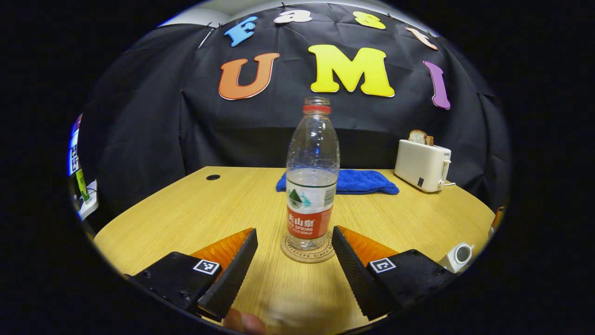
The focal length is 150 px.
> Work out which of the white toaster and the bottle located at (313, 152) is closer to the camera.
bottle
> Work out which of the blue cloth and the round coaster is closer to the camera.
round coaster
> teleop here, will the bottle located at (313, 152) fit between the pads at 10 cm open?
Yes
